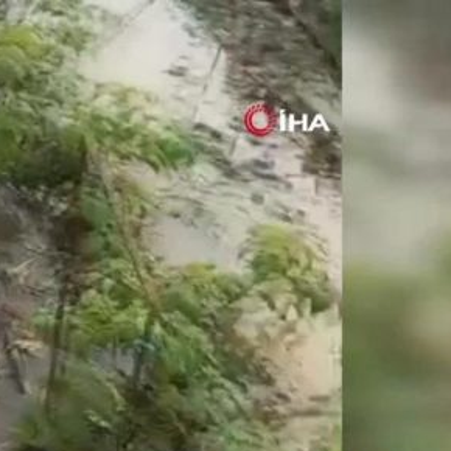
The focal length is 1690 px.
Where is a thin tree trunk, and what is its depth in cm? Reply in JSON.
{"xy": [56, 344], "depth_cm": 459.2}
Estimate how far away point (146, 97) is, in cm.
459.8
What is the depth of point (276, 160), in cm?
459.0
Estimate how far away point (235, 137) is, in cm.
459.8
